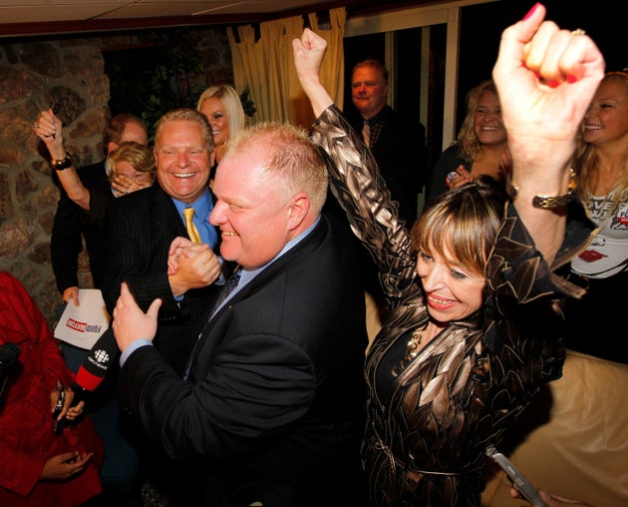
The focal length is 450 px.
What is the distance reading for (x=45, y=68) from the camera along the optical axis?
10.5 ft

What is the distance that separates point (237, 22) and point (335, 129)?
11.1 feet

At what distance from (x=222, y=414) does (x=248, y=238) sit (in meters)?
0.48

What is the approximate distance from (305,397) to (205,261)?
0.68 meters

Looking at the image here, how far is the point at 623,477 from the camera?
5.93 ft

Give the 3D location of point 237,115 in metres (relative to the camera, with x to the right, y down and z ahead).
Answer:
(-0.54, -0.97, 3.16)

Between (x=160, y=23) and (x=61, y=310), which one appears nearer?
(x=61, y=310)

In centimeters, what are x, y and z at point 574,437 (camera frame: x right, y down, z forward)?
(112, 79, 192)

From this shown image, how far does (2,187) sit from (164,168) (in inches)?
70.1

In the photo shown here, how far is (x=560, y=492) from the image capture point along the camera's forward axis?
1967 millimetres

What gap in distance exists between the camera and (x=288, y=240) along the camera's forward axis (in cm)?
135

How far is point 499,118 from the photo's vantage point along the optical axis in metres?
2.58

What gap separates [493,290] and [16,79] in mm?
3451

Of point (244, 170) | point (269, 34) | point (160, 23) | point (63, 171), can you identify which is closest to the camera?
point (244, 170)

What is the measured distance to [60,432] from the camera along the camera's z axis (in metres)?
1.98

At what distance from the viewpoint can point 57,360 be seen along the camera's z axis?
6.89 ft

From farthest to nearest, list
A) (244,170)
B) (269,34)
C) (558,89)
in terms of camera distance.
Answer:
(269,34) > (244,170) > (558,89)

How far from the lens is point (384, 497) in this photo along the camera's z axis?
4.66 ft

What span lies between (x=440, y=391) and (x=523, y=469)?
120 cm

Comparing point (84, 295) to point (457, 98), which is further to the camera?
point (457, 98)

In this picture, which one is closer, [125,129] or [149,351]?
[149,351]

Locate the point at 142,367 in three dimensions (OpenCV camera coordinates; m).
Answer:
(-0.47, 0.31, 1.24)

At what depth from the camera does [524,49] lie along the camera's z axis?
70 centimetres
